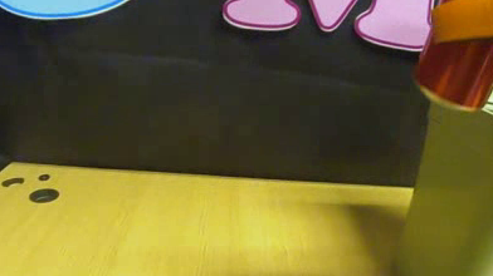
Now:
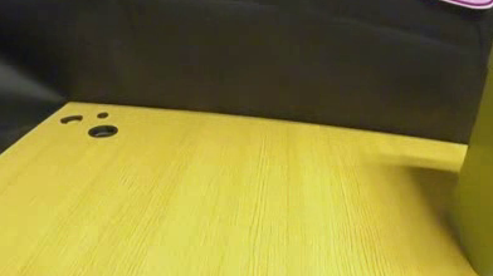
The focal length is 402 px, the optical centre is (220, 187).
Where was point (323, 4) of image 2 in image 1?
[260, 57]
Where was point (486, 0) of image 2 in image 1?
[427, 42]
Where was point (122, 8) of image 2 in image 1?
[57, 66]
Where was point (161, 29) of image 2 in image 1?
[97, 87]
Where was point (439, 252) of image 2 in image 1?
out of view
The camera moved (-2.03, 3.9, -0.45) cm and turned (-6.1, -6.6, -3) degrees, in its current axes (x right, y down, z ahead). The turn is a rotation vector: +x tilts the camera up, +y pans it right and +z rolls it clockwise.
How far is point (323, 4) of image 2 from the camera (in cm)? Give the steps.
In image 1: (260, 57)
Lens distortion: too large to triangulate
Estimated depth ≈ 55.4 cm
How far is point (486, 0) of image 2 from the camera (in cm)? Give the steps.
In image 1: (427, 42)
Lens distortion: too large to triangulate
Estimated depth ≈ 48.1 cm
